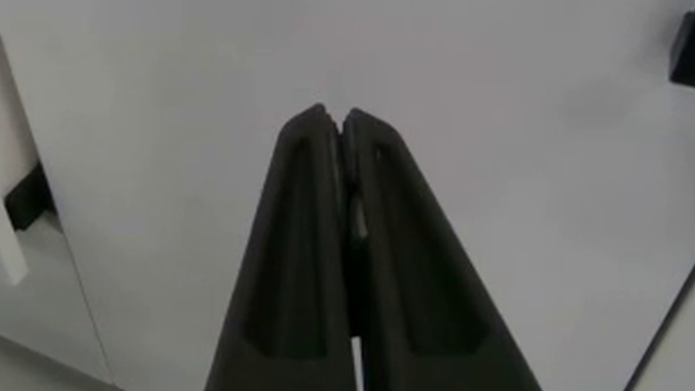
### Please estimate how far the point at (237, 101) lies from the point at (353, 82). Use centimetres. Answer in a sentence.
My estimate is 6.7 centimetres.

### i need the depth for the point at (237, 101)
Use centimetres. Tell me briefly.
Depth: 37.0 centimetres.

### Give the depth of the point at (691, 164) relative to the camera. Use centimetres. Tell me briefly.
About 30.7 centimetres from the camera.

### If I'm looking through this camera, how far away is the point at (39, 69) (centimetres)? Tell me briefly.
Around 41.0 centimetres.

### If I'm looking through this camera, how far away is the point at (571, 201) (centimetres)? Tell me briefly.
Roughly 34.2 centimetres.

